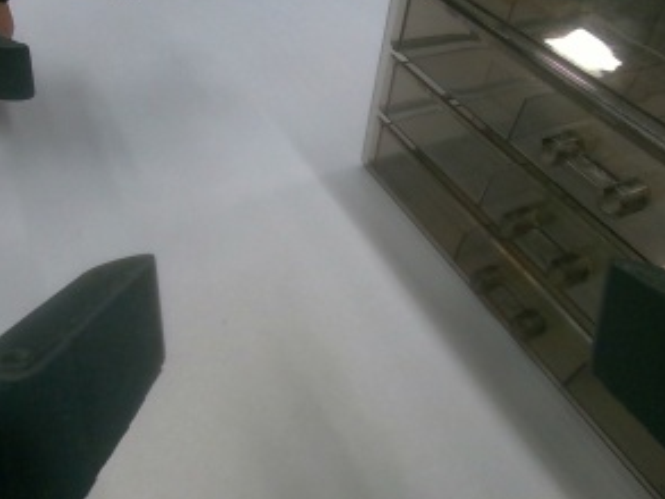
which is deeper pixel <98, 447> or pixel <482, 187>
Return JSON. -> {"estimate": "pixel <482, 187>"}
which is deeper pixel <493, 461> or pixel <400, 348>
Return JSON. -> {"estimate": "pixel <400, 348>"}
Pixel <493, 461> from pixel <411, 481>, distance? In inches, please. Return JSON. -> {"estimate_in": 1.2}
How far off is pixel <200, 409> from pixel <443, 409>? In inches, please. Return JSON. -> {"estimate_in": 3.6}
What is the distance between the camera and pixel <411, 481>? In inches, please. Return JSON. -> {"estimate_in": 6.7}
What's the distance to pixel <443, 409> from the camera position? In inches, please. Return JSON. -> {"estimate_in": 7.4}
Give me the depth of pixel <200, 409>. In inches, please. Return JSON. -> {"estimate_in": 7.0}
